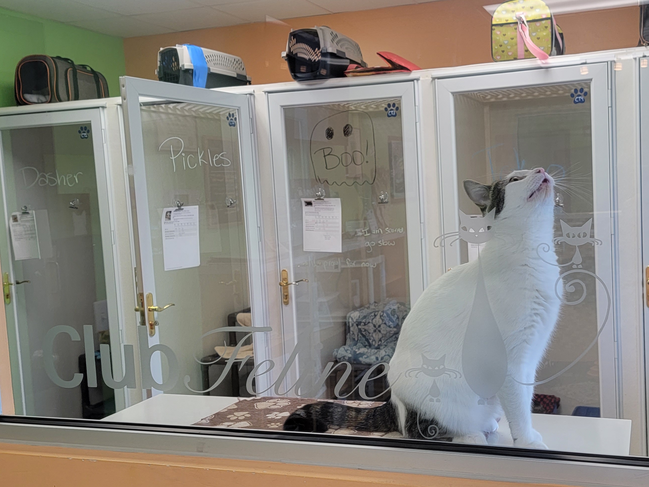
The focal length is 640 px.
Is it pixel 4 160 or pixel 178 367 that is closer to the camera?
pixel 178 367

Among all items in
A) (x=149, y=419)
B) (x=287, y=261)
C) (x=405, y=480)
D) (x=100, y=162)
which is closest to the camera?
(x=405, y=480)

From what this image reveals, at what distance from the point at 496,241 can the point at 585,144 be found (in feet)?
0.92

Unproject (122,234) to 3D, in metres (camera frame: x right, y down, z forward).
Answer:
(-0.72, -0.03, 2.31)

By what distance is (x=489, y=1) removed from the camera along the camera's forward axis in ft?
4.39

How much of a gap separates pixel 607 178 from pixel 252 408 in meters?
0.95

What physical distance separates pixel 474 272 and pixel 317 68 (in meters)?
0.66

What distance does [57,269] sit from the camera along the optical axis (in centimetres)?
252

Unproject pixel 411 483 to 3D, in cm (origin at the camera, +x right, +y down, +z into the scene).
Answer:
(17, 47, 123)

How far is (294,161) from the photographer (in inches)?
68.8

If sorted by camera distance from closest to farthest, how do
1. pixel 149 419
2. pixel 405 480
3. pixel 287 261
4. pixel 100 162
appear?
pixel 405 480 < pixel 149 419 < pixel 287 261 < pixel 100 162

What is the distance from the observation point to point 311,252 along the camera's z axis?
5.93 feet

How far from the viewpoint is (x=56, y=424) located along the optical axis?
155 centimetres

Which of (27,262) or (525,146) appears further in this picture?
(27,262)

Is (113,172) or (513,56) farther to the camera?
(113,172)

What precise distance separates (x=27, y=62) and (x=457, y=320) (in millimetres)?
1389

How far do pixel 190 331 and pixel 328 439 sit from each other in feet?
1.89

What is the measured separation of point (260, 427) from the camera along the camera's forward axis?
56.6 inches

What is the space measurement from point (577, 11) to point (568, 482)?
3.01ft

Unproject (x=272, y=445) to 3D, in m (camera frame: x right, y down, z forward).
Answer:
(-0.11, 0.43, 1.36)

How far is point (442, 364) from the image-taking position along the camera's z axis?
137 centimetres

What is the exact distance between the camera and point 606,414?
1322mm

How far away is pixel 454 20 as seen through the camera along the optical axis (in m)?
1.38
